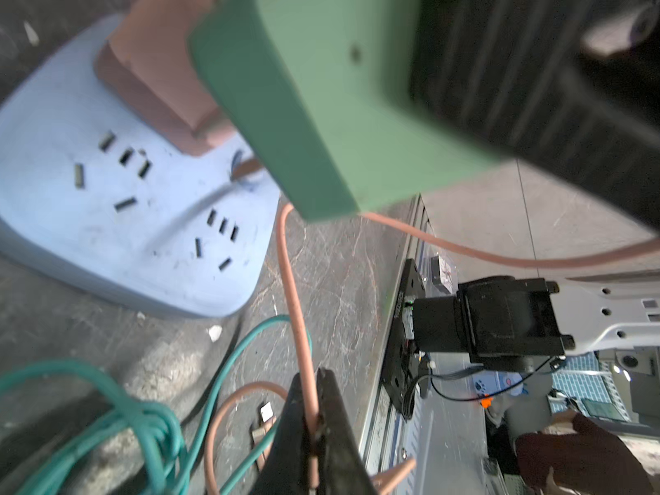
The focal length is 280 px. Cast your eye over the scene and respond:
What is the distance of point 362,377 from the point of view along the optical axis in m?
0.258

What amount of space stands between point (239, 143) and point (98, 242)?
0.072 metres

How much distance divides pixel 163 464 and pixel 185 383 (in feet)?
0.089

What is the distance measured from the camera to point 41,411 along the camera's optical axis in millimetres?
82

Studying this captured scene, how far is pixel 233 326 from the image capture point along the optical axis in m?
0.147

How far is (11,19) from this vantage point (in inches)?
3.43

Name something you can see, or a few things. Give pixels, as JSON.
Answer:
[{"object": "limp pink cable", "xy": [287, 265]}]

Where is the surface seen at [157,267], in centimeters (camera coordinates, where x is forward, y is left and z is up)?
(9.0, 5.8, -0.6)

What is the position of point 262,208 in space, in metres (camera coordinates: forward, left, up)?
(0.137, 0.034, 0.019)

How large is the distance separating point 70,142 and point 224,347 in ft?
0.336

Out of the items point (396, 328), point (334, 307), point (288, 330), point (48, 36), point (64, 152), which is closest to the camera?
point (64, 152)

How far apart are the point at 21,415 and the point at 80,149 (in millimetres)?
76

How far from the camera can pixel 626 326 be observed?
0.247 metres

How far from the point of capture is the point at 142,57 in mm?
74

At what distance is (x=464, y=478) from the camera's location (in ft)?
1.582

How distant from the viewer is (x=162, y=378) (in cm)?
11.3

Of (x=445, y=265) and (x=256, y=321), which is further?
(x=445, y=265)

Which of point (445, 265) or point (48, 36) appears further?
point (445, 265)
